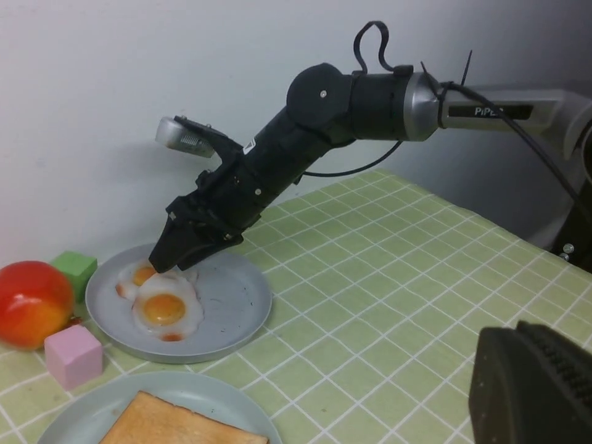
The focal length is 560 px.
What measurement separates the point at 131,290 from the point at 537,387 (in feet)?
1.797

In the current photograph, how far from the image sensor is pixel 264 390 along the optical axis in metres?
0.535

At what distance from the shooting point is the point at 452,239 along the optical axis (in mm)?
828

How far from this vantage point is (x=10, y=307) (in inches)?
18.57

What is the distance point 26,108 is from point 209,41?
20.2 cm

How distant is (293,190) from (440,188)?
419 millimetres

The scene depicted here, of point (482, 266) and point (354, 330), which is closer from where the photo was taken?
point (354, 330)

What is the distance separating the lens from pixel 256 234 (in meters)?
0.766

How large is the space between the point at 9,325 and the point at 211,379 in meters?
0.177

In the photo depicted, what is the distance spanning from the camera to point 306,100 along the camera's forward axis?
0.492 meters

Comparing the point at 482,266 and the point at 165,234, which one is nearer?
the point at 165,234

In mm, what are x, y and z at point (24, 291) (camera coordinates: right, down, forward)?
(-231, 60, 478)

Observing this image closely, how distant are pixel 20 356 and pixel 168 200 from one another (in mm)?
235

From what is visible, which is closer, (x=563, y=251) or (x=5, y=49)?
(x=5, y=49)

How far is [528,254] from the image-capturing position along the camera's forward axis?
0.814 meters

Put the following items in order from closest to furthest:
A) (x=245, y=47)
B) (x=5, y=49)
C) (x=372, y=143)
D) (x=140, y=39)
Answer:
(x=5, y=49), (x=140, y=39), (x=245, y=47), (x=372, y=143)

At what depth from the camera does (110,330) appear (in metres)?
0.541

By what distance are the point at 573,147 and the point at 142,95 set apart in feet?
1.322

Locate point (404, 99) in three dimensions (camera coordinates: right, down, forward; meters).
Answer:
(0.089, -0.100, 0.455)

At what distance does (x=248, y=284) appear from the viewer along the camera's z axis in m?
0.640

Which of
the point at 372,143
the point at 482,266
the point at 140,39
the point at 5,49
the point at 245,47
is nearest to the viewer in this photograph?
the point at 5,49

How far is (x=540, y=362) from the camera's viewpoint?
0.096 m

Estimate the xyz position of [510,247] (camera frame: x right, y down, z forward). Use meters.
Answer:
(0.319, 0.038, 0.826)
